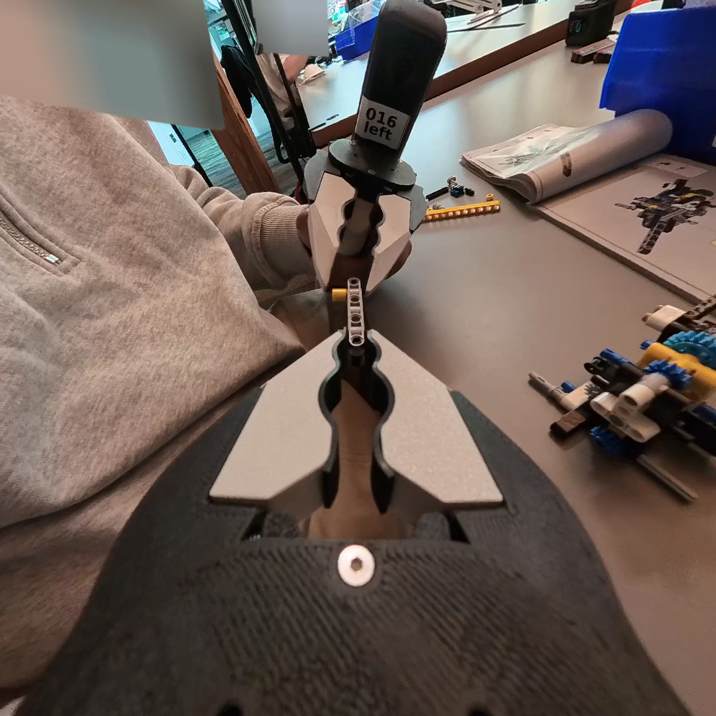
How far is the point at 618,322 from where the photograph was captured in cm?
20.1

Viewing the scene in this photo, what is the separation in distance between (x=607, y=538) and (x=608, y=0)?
89.2 cm

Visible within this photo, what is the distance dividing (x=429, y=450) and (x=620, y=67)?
0.459m

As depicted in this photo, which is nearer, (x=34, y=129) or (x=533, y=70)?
(x=34, y=129)

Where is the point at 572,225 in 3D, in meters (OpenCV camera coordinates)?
(0.192, -0.118, 0.268)

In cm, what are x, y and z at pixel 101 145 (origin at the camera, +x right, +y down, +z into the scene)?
(-18.6, -15.4, 21.8)

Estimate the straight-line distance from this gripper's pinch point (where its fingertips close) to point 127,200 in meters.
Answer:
0.214

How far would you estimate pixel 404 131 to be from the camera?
23.6 cm

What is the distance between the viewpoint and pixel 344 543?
5.3 cm

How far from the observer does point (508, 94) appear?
55.2 centimetres

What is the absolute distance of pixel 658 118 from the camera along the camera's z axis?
278 millimetres

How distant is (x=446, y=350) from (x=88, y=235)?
26.4 centimetres

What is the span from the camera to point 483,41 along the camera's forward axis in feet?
2.587

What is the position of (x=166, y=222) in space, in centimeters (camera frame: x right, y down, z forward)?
(-15.5, -10.9, 24.3)

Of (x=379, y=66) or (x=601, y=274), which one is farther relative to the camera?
(x=601, y=274)

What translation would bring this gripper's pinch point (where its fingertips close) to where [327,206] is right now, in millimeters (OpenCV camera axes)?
(-19, -84, 42)

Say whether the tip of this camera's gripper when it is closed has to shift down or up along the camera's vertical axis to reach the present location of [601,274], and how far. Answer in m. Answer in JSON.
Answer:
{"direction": "up", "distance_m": 0.050}

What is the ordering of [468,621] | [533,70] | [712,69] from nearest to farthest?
[468,621]
[712,69]
[533,70]

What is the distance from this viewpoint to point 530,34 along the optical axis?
672 mm

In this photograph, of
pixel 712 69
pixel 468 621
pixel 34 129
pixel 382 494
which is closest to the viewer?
pixel 468 621

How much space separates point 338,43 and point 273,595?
2.330 metres

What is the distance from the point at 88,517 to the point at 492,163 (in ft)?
1.664

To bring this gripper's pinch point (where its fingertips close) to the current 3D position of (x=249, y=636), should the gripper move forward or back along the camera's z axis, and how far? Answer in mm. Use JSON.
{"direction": "back", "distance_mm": 110}

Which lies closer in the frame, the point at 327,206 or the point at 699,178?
the point at 327,206

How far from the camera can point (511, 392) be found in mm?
193

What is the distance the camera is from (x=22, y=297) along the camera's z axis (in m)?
0.157
